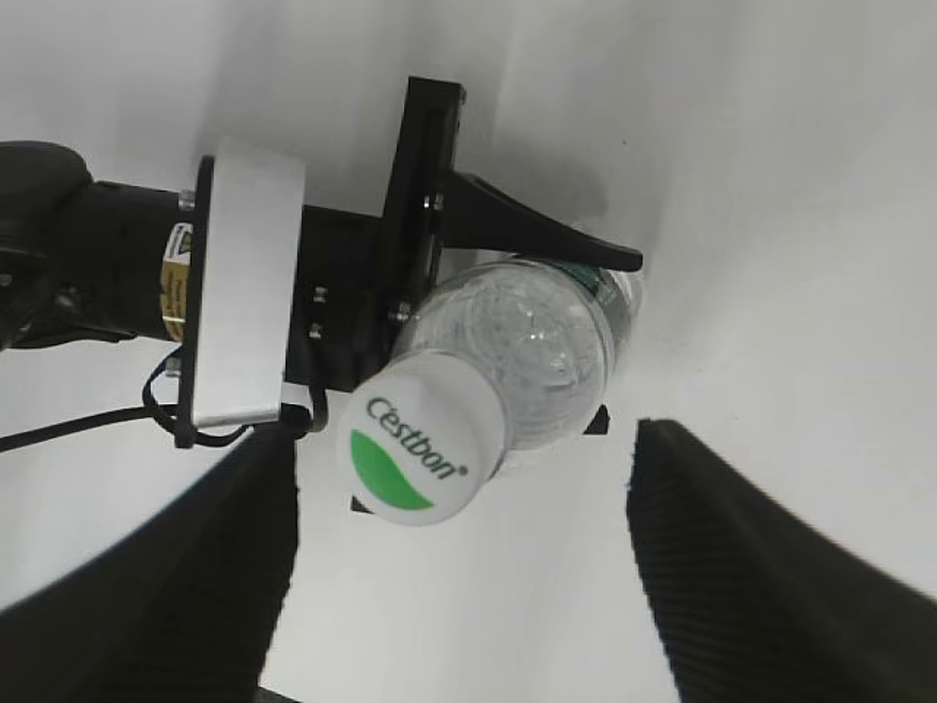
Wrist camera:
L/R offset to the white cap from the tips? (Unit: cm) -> 0.9 centimeters left
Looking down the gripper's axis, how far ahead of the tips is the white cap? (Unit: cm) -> Around 2.6 centimeters
